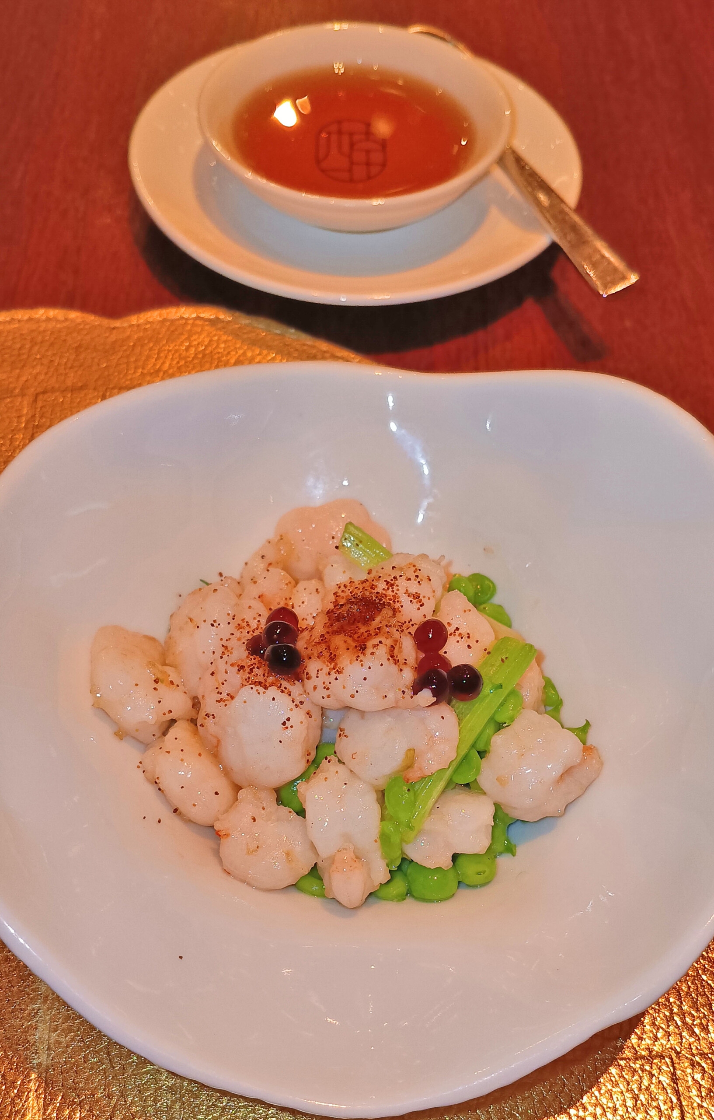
* **the cooked shrimp at column 344, row 832 breadth:** 1.7cm.
* **length of the shrimp dish:** 12.9cm.
* **true length of the white ceramic bowl at column 355, row 53:** 10.8cm.
* **the cooked shrimp at column 344, row 832 long side:** 3.6cm.
* **the white ceramic bowl at column 355, row 53 depth from viewpoint:** 44.3cm.
